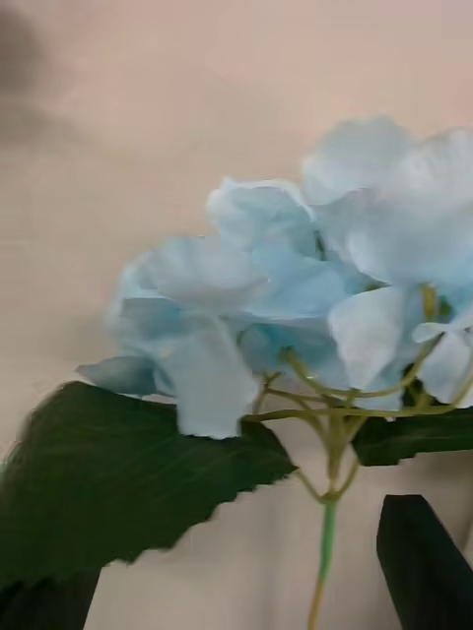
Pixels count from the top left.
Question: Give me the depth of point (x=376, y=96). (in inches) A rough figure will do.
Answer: 7 inches

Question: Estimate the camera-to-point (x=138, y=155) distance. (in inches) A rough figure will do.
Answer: 7 inches

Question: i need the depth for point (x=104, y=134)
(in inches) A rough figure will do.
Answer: 7 inches

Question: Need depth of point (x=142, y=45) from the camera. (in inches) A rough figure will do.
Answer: 7 inches

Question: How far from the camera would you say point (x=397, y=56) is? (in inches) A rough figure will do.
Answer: 7 inches

